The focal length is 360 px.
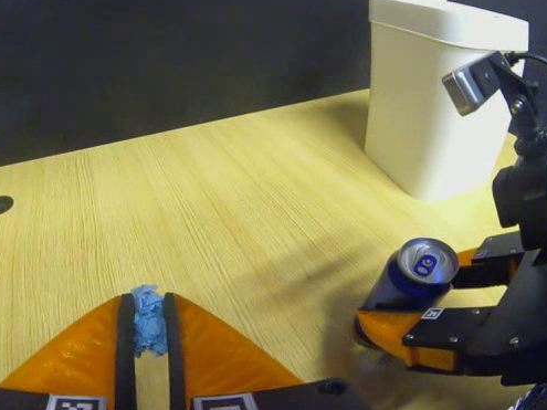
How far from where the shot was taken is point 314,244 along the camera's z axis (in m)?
0.41

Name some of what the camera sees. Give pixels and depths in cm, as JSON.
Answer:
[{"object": "wooden desktop", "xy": [126, 205], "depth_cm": 43.1}, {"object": "crumpled paper", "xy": [147, 314], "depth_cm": 12.1}]

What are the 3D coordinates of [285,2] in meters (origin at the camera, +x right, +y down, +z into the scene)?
(0.046, -0.361, 0.492)

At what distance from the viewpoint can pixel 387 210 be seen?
0.47 m

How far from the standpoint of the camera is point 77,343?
90 mm

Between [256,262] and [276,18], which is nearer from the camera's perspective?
[256,262]

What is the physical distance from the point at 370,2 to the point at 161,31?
30.9cm

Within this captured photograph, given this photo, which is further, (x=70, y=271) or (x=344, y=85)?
(x=344, y=85)

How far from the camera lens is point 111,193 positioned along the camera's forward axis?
44.5 cm

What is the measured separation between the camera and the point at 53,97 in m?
0.41

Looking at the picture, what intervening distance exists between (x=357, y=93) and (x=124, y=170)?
0.53 m

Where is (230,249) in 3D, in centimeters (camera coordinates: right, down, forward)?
(-4.6, 5.6, 39.4)

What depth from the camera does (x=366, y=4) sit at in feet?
1.88

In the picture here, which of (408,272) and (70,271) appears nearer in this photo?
(408,272)

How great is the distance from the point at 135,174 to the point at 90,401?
0.46 m

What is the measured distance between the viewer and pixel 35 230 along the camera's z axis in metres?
0.37

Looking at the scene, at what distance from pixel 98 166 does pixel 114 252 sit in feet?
0.66

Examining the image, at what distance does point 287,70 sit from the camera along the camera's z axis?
23.55 inches
